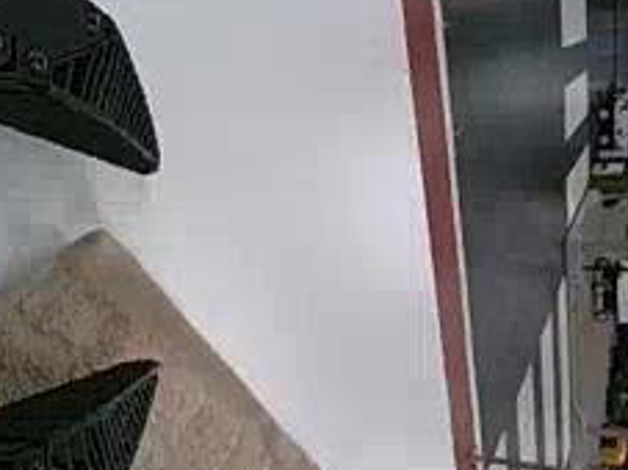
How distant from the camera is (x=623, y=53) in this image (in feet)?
37.755

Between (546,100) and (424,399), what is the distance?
5.194 m

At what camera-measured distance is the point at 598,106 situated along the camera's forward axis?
8573 mm

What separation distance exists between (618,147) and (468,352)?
20.525 feet

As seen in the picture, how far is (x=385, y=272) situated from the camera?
1.288 feet

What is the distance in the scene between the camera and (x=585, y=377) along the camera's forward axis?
750.6 cm

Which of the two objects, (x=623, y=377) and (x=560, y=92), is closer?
(x=560, y=92)

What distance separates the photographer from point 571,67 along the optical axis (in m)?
6.221

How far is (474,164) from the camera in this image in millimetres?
3354

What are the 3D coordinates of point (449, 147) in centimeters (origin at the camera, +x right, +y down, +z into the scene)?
(67.8, -43.1, 295.2)

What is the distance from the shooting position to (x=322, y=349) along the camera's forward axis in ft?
1.082

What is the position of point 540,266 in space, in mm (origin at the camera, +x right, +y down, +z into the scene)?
(1995, 279, 5087)

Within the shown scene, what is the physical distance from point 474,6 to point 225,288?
134.65 inches

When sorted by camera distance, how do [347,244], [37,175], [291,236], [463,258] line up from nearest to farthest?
[37,175] < [291,236] < [347,244] < [463,258]

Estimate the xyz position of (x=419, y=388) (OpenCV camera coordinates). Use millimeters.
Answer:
(79, 116, 440)

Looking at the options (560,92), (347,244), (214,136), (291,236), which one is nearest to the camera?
(214,136)

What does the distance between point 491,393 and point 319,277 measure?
3.764m

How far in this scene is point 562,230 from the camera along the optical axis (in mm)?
5980

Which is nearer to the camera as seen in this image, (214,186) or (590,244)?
(214,186)

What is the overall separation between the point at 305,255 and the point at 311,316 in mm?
33

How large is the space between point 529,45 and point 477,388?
8.847ft

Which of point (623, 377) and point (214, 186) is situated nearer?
point (214, 186)

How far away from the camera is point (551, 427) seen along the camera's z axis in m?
5.578
